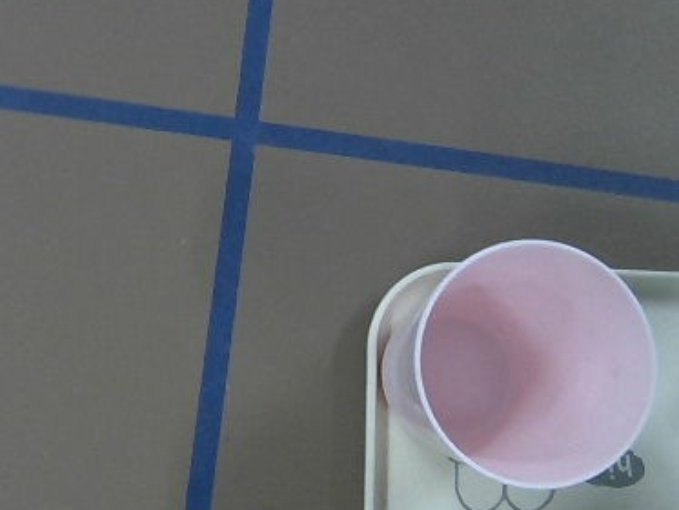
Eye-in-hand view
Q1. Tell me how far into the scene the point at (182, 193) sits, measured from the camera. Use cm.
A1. Close to 33.9cm.

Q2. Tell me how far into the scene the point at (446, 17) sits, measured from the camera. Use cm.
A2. Close to 37.5cm.

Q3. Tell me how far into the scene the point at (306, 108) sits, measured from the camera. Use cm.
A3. Close to 35.6cm.

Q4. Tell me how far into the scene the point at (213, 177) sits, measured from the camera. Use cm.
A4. Close to 34.3cm.

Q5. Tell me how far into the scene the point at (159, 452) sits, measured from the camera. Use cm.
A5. Close to 31.7cm.

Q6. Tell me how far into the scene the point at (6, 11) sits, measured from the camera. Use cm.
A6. Close to 33.9cm.

